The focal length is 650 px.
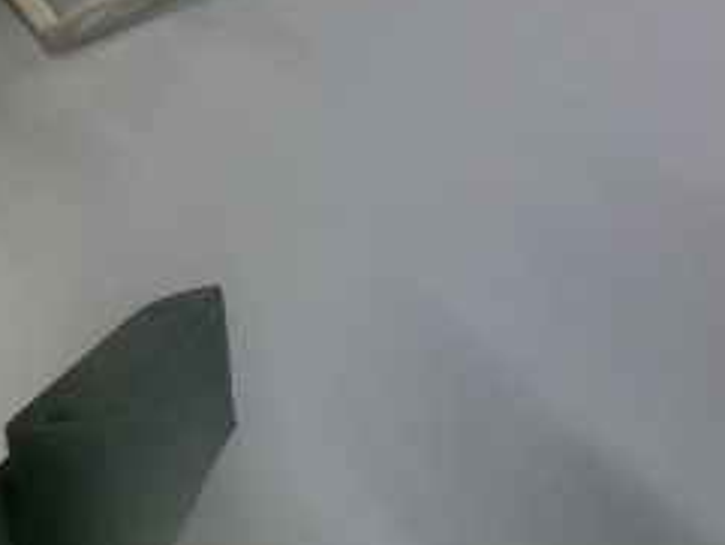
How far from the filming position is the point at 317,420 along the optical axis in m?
0.160

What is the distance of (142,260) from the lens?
0.203 meters

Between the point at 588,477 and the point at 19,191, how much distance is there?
0.675 ft

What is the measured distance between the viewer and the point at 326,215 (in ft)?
0.654

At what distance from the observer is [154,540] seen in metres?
0.077

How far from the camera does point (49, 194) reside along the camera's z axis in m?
0.231

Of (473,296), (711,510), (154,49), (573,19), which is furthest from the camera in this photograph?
(154,49)

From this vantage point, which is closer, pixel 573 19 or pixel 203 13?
pixel 573 19

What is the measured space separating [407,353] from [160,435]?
93mm

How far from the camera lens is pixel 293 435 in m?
0.159

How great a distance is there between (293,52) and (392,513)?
178mm

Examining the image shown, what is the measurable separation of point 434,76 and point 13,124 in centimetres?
16.0

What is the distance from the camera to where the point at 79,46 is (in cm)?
28.3

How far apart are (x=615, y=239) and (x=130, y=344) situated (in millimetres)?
132

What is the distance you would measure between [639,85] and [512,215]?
6.8 centimetres

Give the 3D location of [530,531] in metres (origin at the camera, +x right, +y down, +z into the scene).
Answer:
(0.035, 0.054, 0.133)

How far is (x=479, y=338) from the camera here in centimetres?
16.3

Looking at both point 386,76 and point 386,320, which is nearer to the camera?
point 386,320

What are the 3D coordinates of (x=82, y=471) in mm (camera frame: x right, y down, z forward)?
(-27, 20, 67)

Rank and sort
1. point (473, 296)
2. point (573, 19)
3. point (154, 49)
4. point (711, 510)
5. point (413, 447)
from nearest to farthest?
point (711, 510) → point (413, 447) → point (473, 296) → point (573, 19) → point (154, 49)

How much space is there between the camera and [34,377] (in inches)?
7.35

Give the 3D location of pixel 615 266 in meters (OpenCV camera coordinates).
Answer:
(0.067, -0.002, 0.168)

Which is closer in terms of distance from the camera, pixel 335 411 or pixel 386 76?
pixel 335 411
